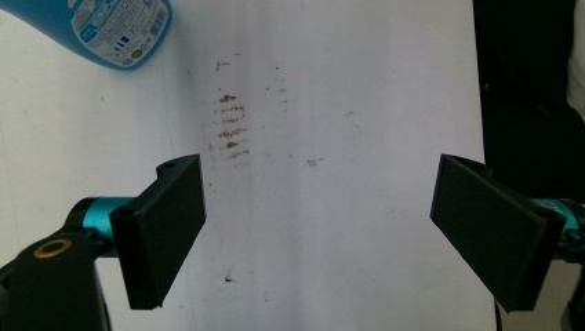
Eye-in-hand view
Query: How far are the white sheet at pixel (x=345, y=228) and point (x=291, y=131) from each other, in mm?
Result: around 108 mm
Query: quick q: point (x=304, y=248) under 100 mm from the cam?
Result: nope
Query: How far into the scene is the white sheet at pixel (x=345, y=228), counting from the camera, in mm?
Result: around 294 mm
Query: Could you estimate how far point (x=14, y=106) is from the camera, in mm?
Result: around 309 mm
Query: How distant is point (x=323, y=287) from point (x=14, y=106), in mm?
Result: around 369 mm
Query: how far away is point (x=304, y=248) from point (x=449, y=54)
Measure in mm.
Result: around 231 mm
